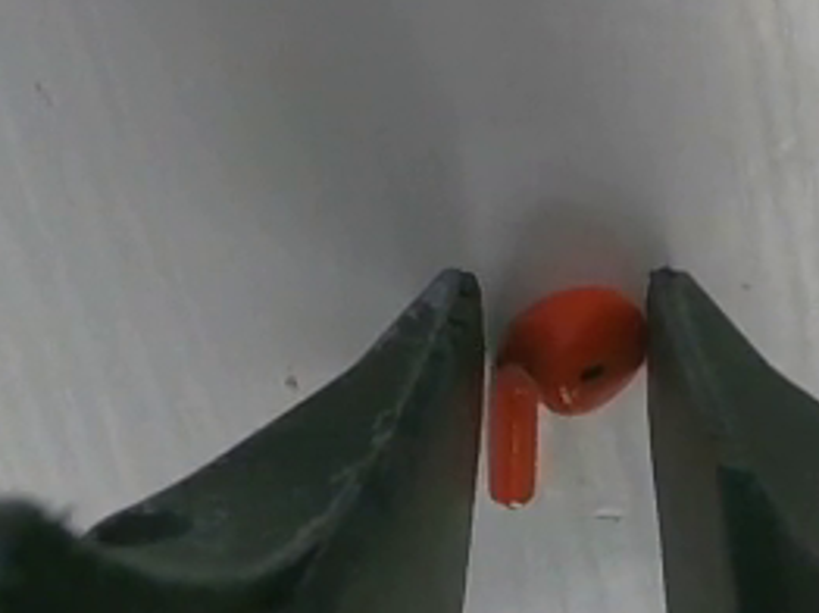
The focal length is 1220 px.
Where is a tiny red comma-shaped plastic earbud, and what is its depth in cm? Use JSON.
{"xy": [576, 345], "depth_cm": 14.8}
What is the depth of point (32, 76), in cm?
14.1
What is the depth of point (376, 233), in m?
0.149
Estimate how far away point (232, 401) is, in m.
0.156
